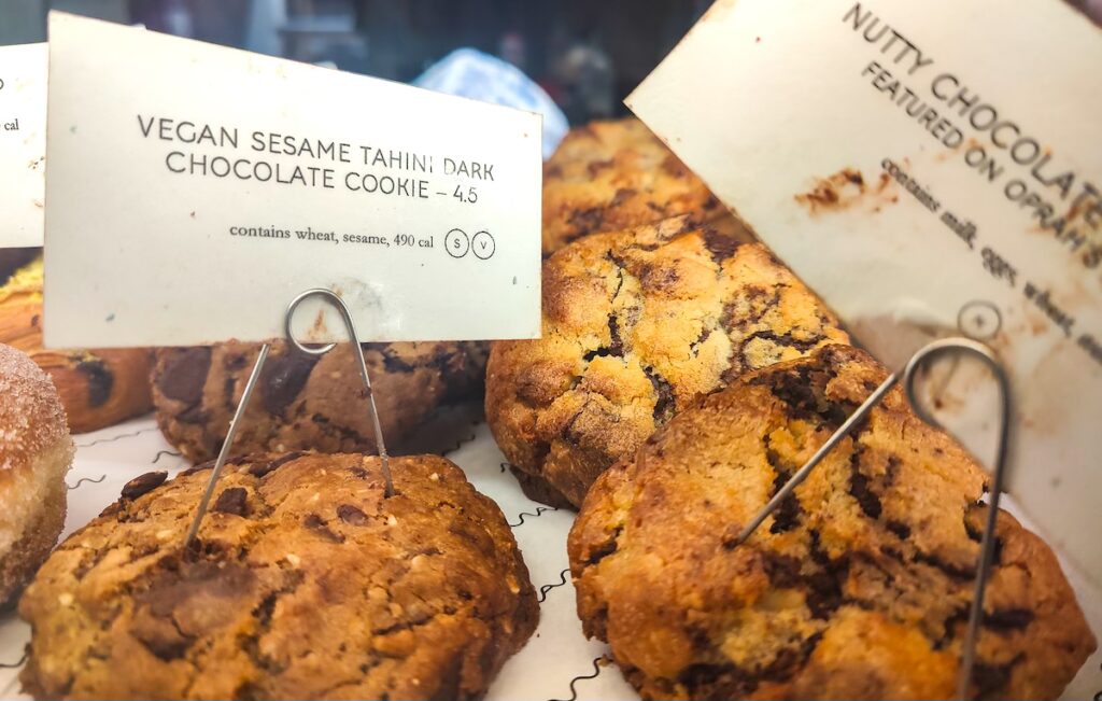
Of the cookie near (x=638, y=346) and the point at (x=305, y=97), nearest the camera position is the point at (x=305, y=97).
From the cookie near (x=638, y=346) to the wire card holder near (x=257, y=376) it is 8.7 cm.
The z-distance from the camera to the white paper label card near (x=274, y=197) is 15.9 cm.
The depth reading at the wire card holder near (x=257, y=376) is 16.7 cm.
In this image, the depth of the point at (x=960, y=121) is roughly 13.9 cm.
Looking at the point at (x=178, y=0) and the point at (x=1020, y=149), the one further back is the point at (x=178, y=0).
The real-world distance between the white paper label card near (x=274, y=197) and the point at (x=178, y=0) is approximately 10.9 cm.
